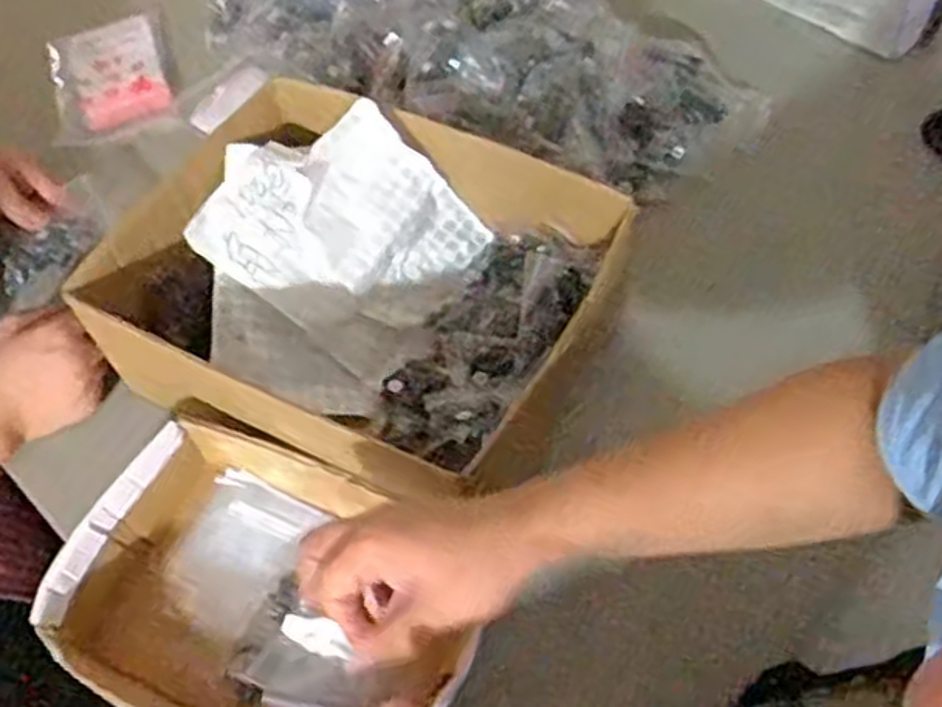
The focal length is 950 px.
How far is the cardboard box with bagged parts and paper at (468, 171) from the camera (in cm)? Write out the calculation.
Edge pixels: (75, 269), (542, 451)
Physical size ≈ 36.0 cm
Apparent size = √((542 - 75)² + (451 - 269)²) = 501 px
Depth = focal length × physical size / apparent size = 950 × 36.0 / 501 = 68.3 cm
